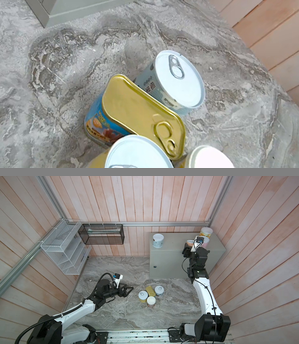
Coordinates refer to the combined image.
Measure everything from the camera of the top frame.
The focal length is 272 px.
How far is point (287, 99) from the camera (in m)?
0.596
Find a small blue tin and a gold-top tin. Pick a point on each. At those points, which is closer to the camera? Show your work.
Small blue tin: pixel (176, 79), depth ≈ 32.4 cm
Gold-top tin: pixel (139, 113), depth ≈ 28.1 cm
Depths: 28.1 < 32.4
Closer to the camera: gold-top tin
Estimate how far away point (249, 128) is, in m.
0.458
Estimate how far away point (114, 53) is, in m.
0.381
